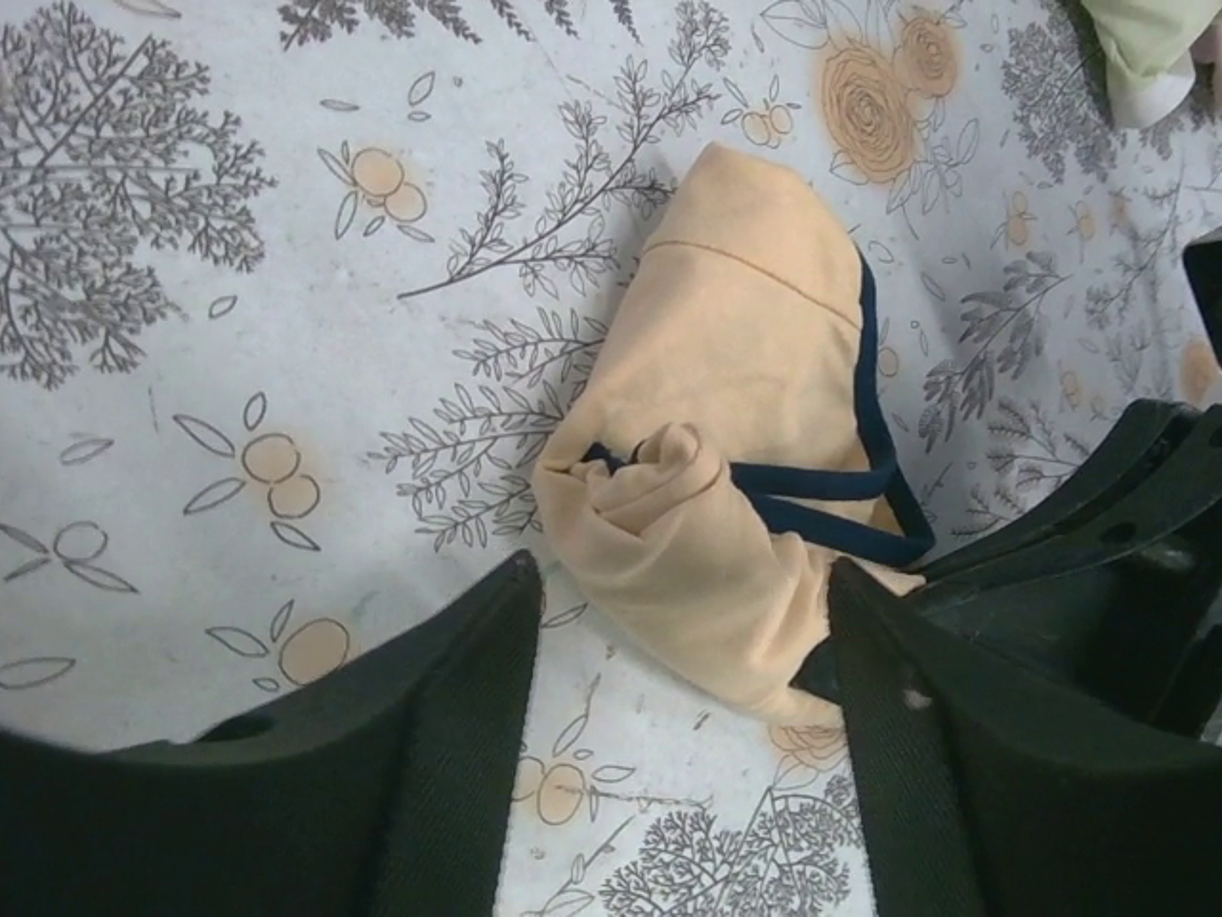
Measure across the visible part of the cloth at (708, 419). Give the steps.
True size: about 11.6 cm
Edge pixels: (675, 670), (744, 155)
Size in the image = sqrt((744 - 675)^2 + (670 - 155)^2) = 520 px
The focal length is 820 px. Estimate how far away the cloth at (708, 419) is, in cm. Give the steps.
Depth = focal length * true size / size in the image = 820 * 11.6 / 520 = 18.3 cm
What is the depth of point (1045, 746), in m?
0.068
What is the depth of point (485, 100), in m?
0.178
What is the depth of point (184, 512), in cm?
14.1
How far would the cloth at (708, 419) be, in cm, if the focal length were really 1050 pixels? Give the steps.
Depth = focal length * true size / size in the image = 1050 * 11.6 / 520 = 23.4 cm
